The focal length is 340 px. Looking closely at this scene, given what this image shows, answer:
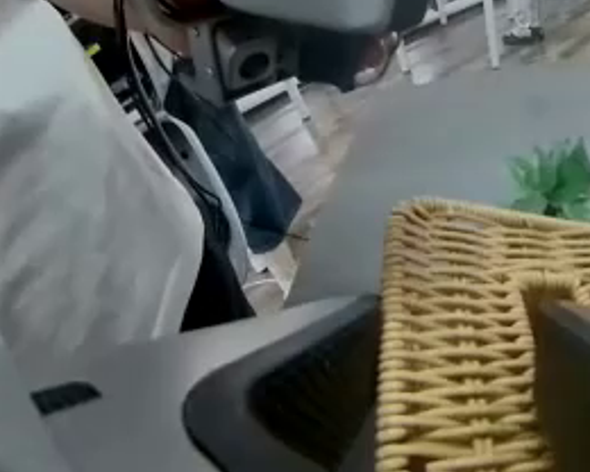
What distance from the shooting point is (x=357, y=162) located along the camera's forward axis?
456 mm

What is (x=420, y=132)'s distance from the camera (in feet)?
1.435

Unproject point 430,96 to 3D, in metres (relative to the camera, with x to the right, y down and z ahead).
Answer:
(0.206, -0.222, 0.490)

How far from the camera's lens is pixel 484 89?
43.8cm

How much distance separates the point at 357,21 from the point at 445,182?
0.301 meters

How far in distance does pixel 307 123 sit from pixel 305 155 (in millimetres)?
427

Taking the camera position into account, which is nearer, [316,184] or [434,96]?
[434,96]

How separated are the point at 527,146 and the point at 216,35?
35.1 centimetres

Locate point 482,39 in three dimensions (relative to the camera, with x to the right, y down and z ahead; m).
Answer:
(1.498, -1.668, 2.278)

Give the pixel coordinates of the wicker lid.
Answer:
[482, 293]

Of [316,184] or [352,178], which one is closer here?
[352,178]

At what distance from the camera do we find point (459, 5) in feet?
9.529

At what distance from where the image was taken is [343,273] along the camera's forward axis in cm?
34.8

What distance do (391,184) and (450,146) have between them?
95 mm

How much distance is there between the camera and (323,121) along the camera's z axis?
2.412 meters

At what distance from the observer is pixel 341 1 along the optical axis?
0.093 m

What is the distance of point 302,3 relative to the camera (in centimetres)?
10.3

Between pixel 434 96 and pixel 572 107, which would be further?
pixel 434 96
